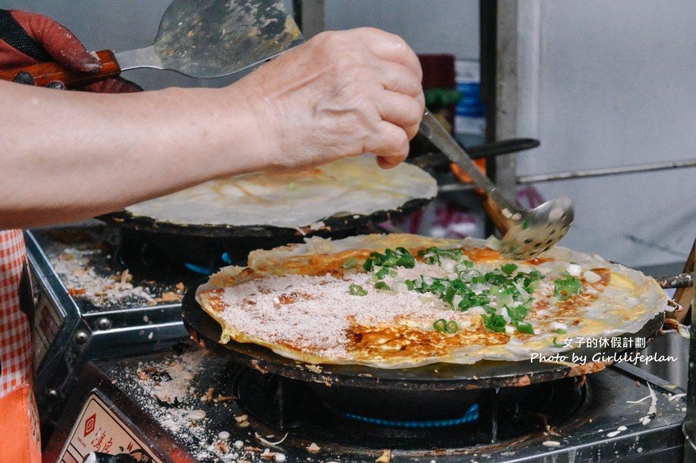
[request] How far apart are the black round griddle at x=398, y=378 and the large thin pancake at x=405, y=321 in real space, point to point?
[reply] 95 mm
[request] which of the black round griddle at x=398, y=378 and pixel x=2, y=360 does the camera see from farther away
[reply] pixel x=2, y=360
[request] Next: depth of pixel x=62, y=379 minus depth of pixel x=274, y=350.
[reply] 178 mm
